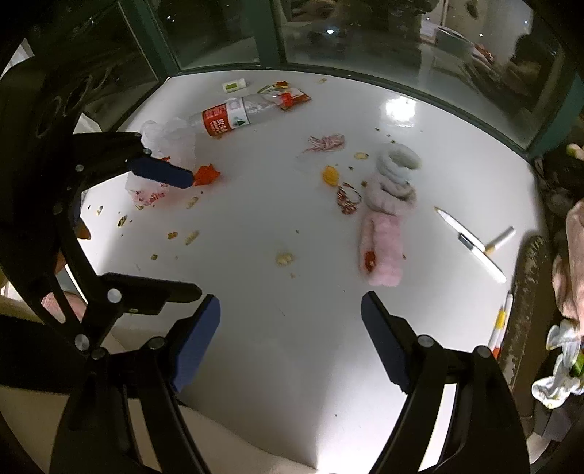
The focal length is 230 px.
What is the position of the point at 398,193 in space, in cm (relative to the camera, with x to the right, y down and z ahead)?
(15.5, -6.7, 28.6)

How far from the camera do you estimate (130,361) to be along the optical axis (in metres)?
0.06

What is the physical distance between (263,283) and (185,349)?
0.19m

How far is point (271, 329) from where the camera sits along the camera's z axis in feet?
0.79

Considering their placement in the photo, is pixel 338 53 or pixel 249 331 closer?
pixel 249 331

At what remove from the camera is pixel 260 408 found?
20.5 centimetres

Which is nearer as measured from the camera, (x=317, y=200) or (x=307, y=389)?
(x=307, y=389)

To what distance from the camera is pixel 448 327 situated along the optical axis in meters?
0.22

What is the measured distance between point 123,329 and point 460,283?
18.94 inches

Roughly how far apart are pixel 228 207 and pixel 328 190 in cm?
13.9

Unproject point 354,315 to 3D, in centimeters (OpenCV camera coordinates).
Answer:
(7.5, 8.5, 23.9)

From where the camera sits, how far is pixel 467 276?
0.777 feet

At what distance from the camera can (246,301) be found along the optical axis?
0.828ft

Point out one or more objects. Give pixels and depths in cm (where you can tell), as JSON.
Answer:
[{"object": "clear plastic bag", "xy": [162, 154]}, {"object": "dark mat", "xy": [526, 292]}, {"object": "red wrapper", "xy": [288, 97]}, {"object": "red label", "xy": [234, 117], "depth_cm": 36.3}, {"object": "striped wrapper", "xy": [327, 142], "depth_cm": 32.9}, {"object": "orange scrap", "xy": [206, 175], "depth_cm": 31.7}]

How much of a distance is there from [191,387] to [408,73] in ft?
2.49

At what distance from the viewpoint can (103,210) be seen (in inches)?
12.69

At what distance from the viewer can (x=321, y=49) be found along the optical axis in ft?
1.33

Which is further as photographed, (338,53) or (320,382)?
(338,53)
